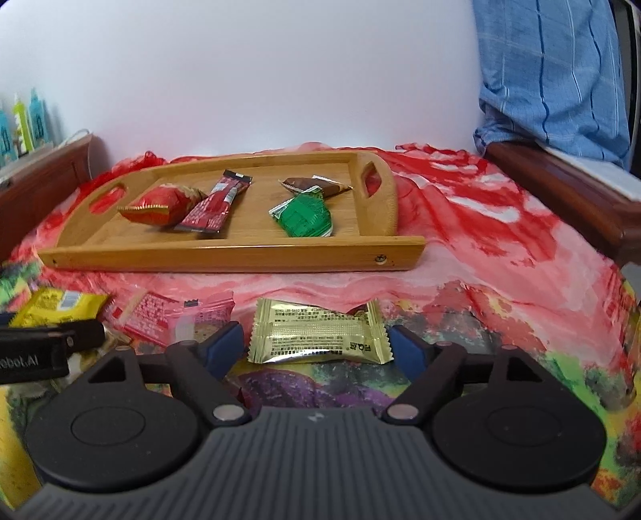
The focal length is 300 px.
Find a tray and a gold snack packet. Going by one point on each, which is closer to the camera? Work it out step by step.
Tray: at (363, 217), depth ≈ 25.5 cm
Gold snack packet: at (290, 333), depth ≈ 14.6 cm
Compare the depths: 14.6 < 25.5
Closer: gold snack packet
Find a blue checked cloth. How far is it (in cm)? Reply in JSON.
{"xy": [553, 102], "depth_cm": 42.6}
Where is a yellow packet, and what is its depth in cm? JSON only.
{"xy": [72, 307], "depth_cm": 16.7}
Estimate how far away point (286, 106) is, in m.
0.582
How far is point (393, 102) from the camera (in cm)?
56.9
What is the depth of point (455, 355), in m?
0.083
